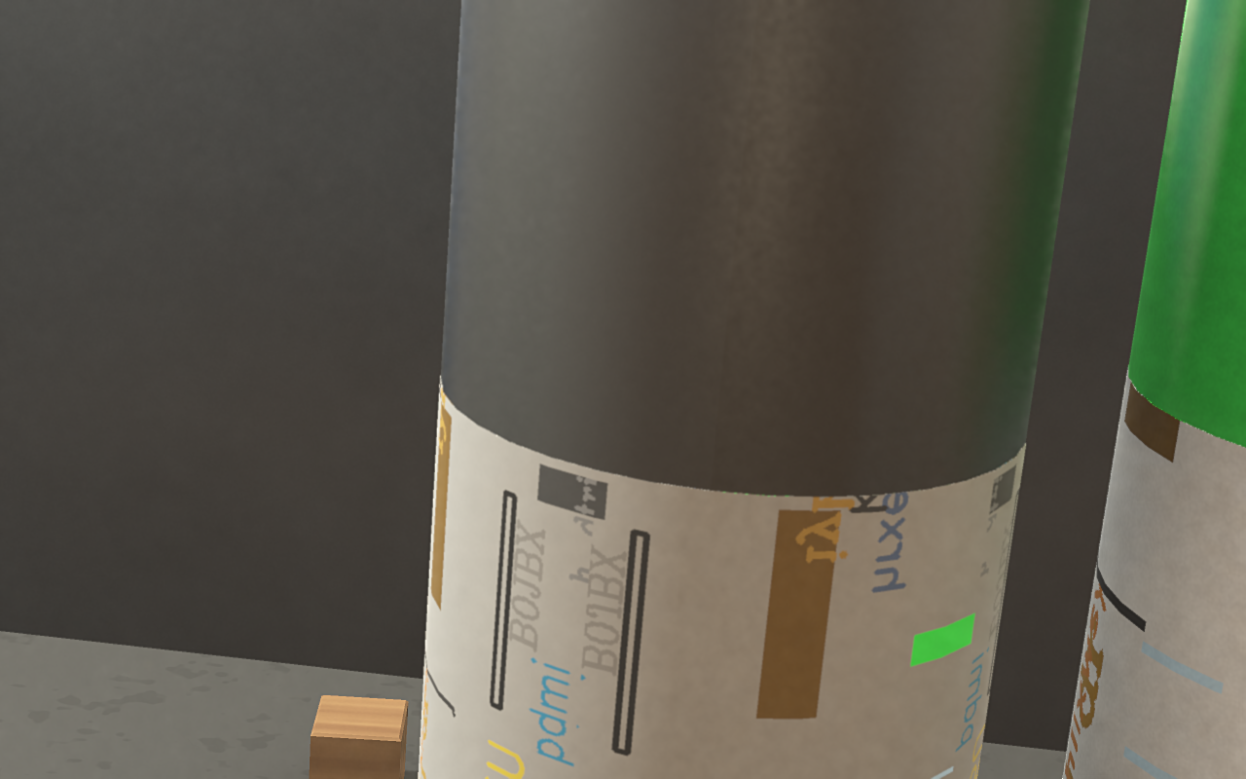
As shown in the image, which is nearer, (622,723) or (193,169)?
(622,723)

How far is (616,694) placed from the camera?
10.70 inches

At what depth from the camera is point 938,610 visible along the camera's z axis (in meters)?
0.277

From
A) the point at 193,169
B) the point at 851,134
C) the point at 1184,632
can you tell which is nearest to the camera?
the point at 851,134

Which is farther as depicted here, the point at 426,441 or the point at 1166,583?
the point at 426,441

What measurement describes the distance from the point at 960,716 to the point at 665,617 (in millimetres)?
51

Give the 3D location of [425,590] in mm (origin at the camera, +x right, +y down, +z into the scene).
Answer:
(-84, 86, 855)

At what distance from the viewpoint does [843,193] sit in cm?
25.0

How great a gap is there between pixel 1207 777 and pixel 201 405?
595 millimetres

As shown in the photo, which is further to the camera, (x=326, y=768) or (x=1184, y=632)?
(x=326, y=768)

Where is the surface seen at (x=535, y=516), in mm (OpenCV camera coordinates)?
(-12, 17, 272)

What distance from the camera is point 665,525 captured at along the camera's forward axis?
263 mm

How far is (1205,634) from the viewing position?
307mm

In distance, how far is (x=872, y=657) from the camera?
0.272 m

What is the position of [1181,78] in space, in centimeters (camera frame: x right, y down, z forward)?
(8.7, -4.8, 31.2)

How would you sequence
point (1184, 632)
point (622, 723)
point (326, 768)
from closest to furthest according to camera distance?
point (622, 723) → point (1184, 632) → point (326, 768)

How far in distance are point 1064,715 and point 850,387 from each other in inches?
24.49

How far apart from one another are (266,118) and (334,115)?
2.8 cm

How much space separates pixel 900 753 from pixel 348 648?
0.609 meters

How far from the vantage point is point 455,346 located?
28.5 cm

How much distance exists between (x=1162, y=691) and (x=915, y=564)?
0.223 ft

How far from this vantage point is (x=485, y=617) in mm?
283

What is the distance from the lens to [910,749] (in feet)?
0.924
